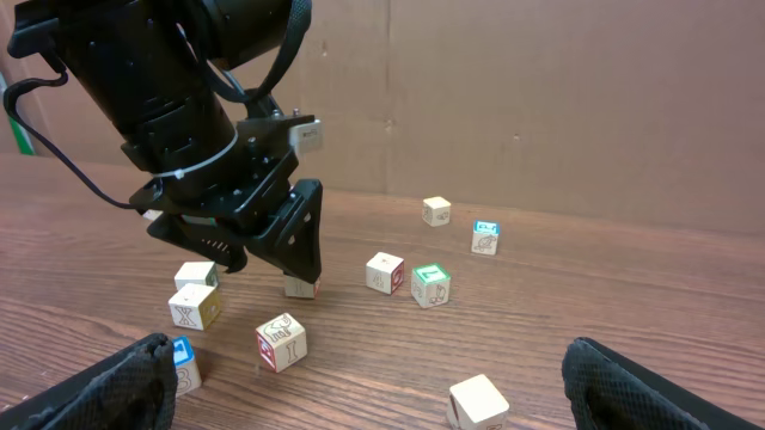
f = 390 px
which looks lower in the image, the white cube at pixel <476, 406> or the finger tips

the white cube at pixel <476, 406>

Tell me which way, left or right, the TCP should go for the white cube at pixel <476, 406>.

right

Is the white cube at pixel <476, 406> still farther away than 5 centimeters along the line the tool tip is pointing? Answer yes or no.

yes

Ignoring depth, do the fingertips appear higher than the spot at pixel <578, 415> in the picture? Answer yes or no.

yes

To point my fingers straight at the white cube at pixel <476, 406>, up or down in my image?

down

